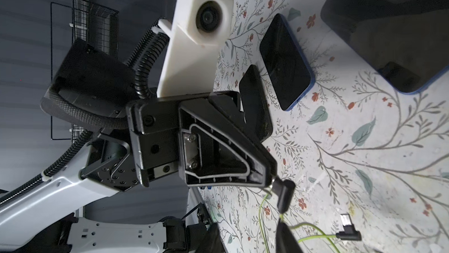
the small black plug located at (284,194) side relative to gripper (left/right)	right
